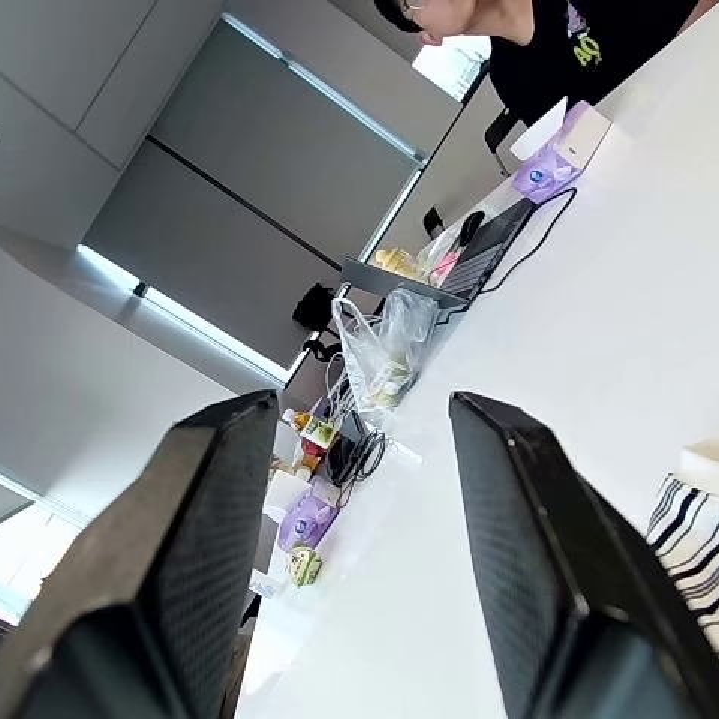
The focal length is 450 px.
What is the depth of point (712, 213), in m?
0.353
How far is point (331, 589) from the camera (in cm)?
63.4
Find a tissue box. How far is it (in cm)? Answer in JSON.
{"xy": [551, 168], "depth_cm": 68.7}
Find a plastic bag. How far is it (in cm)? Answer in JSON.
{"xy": [385, 351], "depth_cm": 83.8}
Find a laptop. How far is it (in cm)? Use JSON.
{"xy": [502, 232], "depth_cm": 86.7}
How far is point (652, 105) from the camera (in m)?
0.587
